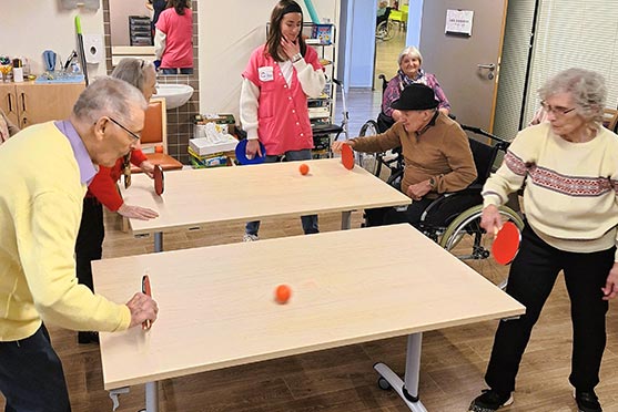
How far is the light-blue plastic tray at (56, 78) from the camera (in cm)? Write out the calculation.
Opposite edges: (36, 77), (83, 78)
True size ≈ 35.0 cm
Apparent size = √((83 − 36)² + (78 − 77)²) = 47 px
Focal length ≈ 650 px
Distance = focal length × true size ÷ apparent size = 650 × 35.0 ÷ 47 = 484.0 cm
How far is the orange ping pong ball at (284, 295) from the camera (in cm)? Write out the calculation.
Opposite edges: (283, 284), (283, 304)
True size ≈ 6.4 cm
Apparent size = 304 − 284 = 20 px
Distance = focal length × true size ÷ apparent size = 650 × 6.4 ÷ 20 = 208.0 cm
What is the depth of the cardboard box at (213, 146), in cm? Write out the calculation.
Opposite edges: (188, 147), (238, 141)
True size ≈ 39.4 cm
Apparent size = √((238 − 188)² + (147 − 141)²) = 50 px
Distance = focal length × true size ÷ apparent size = 650 × 39.4 ÷ 50 = 512.2 cm
